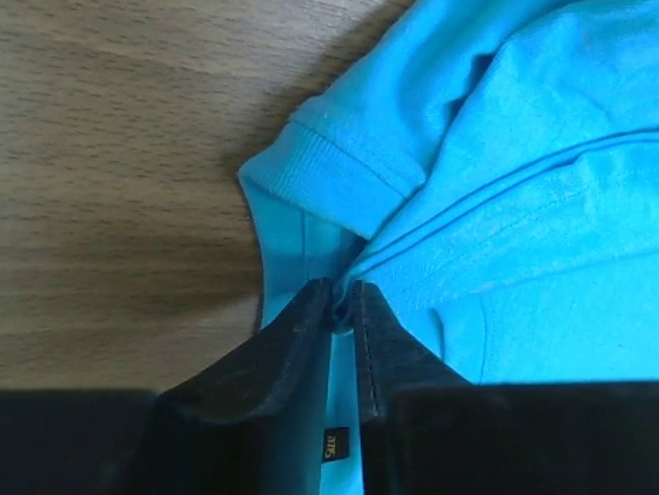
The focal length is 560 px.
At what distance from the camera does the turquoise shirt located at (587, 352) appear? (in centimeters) Depth: 22.5 cm.
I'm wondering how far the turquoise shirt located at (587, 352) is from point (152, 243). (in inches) roughly 7.1 in
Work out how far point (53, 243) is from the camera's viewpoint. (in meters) Looks like 0.129 m.
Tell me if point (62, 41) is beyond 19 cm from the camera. no
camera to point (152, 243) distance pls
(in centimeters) About 13.8 cm.
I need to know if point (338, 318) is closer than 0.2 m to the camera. yes
